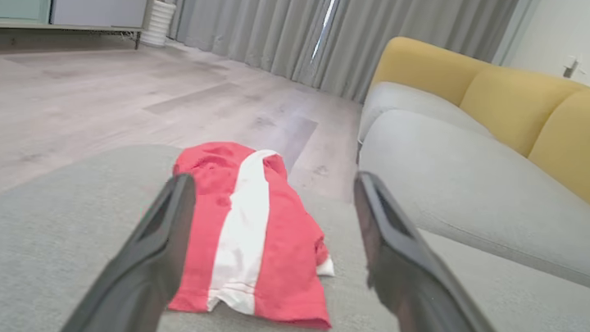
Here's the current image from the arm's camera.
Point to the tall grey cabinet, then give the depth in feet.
I can't tell, because I don't see any tall grey cabinet.
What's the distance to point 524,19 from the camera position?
Roughly 10.2 feet
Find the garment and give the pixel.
291,243
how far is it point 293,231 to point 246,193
Roughly 0.2 feet
